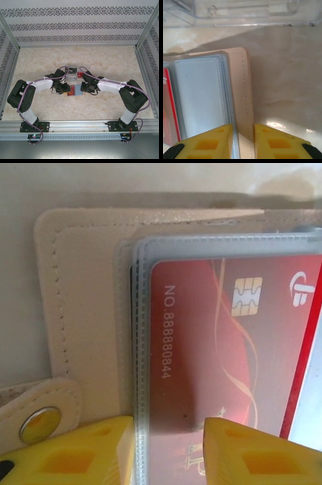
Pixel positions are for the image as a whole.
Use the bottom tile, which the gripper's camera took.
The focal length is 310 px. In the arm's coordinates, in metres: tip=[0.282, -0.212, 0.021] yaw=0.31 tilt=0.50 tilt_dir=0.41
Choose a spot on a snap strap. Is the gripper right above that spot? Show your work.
Snap strap: at (14, 418)
Going straight down, the gripper lands at: (168, 431)
Error right in the picture ≈ -0.039 m
Error up in the picture ≈ 0.019 m
Picture right, in the arm's axes = (cos(yaw), sin(yaw)) = (cos(0.31), sin(0.31)) = (0.952, 0.305)
Picture up, in the arm's axes = (-sin(yaw), cos(yaw)) = (-0.305, 0.952)
Move = error right × picture right + error up × picture up = -0.039 × (0.952, 0.305) + 0.019 × (-0.305, 0.952) = (-0.043, 0.006) m
Goal = tip + move = (0.282, -0.212) + (-0.043, 0.006) = (0.239, -0.206) m
Length of the move = √((-0.043)² + 0.006²) = 0.043 m
Lined up (within 0.02 m)? 0.043 ≥ 0.02, so no
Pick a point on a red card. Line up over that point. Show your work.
Red card: at (233, 355)
Going straight down, the gripper lands at: (168, 431)
Error right in the picture ≈ 0.020 m
Error up in the picture ≈ 0.023 m
Picture right, in the arm's axes = (cos(yaw), sin(yaw)) = (cos(0.31), sin(0.31)) = (0.952, 0.305)
Picture up, in the arm's axes = (-sin(yaw), cos(yaw)) = (-0.305, 0.952)
Move = error right × picture right + error up × picture up = 0.020 × (0.952, 0.305) + 0.023 × (-0.305, 0.952) = (0.012, 0.028) m
Goal = tip + move = (0.282, -0.212) + (0.012, 0.028) = (0.294, -0.184) m
Length of the move = √(0.012² + 0.028²) = 0.030 m
Lined up to begin with (within 0.02 m)? 0.030 ≥ 0.02, so no
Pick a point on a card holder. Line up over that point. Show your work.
Card holder: at (88, 324)
Going straight down, the gripper lands at: (168, 431)
Error right in the picture ≈ -0.018 m
Error up in the picture ≈ 0.037 m
Picture right, in the arm's axes = (cos(yaw), sin(yaw)) = (cos(0.31), sin(0.31)) = (0.952, 0.305)
Picture up, in the arm's axes = (-sin(yaw), cos(yaw)) = (-0.305, 0.952)
Move = error right × picture right + error up × picture up = -0.018 × (0.952, 0.305) + 0.037 × (-0.305, 0.952) = (-0.028, 0.030) m
Goal = tip + move = (0.282, -0.212) + (-0.028, 0.030) = (0.254, -0.182) m
Length of the move = √((-0.028)² + 0.030²) = 0.041 m
Lined up to begin with (within 0.02 m)? 0.041 ≥ 0.02, so no
